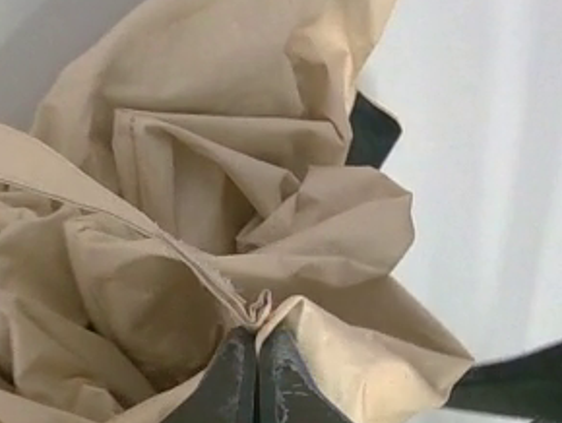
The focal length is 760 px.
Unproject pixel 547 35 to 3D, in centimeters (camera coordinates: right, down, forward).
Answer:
(18.2, -12.0, 52.2)

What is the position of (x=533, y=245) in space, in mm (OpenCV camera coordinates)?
(193, 26, 579)

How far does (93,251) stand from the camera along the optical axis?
0.194 m

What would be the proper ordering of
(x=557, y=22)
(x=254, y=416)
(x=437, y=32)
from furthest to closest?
1. (x=557, y=22)
2. (x=437, y=32)
3. (x=254, y=416)

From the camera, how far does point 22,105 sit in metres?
0.247

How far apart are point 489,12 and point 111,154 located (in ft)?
0.968

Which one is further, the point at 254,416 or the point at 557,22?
the point at 557,22

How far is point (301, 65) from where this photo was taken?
286 millimetres

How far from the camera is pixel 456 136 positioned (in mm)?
459

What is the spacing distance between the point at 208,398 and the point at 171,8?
19.2 cm

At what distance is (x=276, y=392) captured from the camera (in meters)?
0.103

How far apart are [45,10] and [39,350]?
4.65 inches

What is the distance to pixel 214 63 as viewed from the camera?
0.894 ft

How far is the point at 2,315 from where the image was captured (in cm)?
19.0

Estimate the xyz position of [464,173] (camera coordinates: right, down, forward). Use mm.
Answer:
(114, -24, 476)

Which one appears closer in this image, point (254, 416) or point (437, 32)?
point (254, 416)

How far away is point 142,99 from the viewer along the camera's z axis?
25.6 cm

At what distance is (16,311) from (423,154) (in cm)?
29.3

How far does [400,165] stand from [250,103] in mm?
158

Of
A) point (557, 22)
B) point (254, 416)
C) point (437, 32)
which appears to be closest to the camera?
point (254, 416)

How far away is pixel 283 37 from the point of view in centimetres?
28.0
